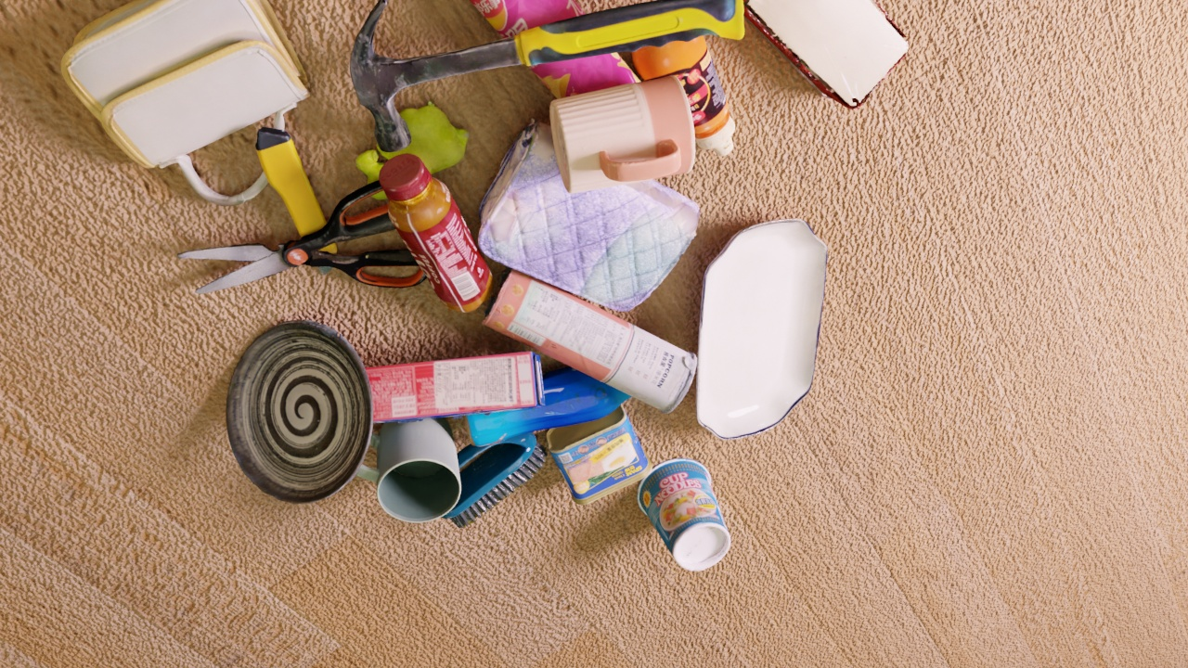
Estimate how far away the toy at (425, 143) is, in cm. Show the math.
Edge pixels: (440, 108), (368, 182)
True size across the view ≈ 9.5 cm
Size in pixels = √((440 - 368)² + (182 - 108)²) = 103 px
Focal length ≈ 850 px
Depth = focal length · true size / size in pixels = 850 · 9.5 / 103 = 78.4 cm
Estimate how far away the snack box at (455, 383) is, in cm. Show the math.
Edge pixels: (371, 396), (542, 377)
True size across the view ≈ 17.3 cm
Size in pixels = √((542 - 371)² + (396 - 377)²) = 172 px
Depth = focal length · true size / size in pixels = 850 · 17.3 / 172 = 85.5 cm
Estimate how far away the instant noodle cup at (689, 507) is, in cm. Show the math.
Edge pixels: (658, 465), (720, 560)
True size across the view ≈ 13.7 cm
Size in pixels = √((720 - 658)² + (560 - 465)²) = 113 px
Depth = focal length · true size / size in pixels = 850 · 13.7 / 113 = 103.1 cm
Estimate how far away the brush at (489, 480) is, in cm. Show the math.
Edge pixels: (445, 517), (541, 445)
True size across the view ≈ 13.5 cm
Size in pixels = √((541 - 445)² + (517 - 445)²) = 120 px
Depth = focal length · true size / size in pixels = 850 · 13.5 / 120 = 95.6 cm
